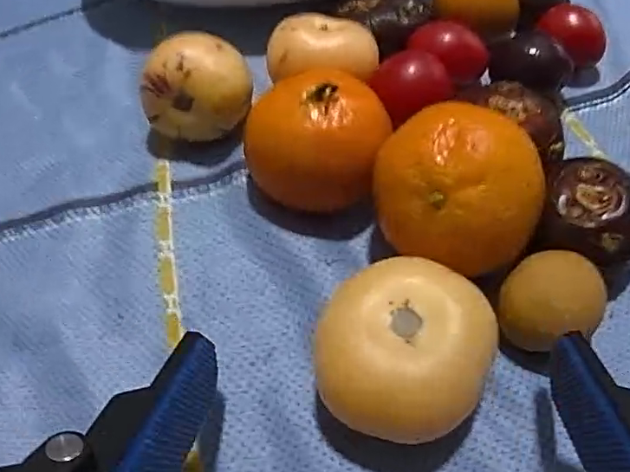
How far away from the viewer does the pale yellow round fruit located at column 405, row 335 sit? Approximately 10.9 centimetres
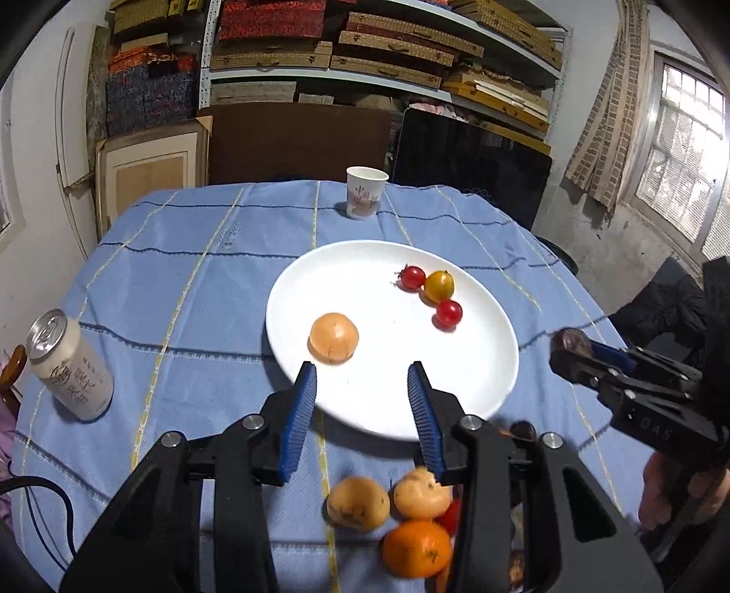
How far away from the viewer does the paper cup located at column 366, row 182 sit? Approximately 42.8 centimetres
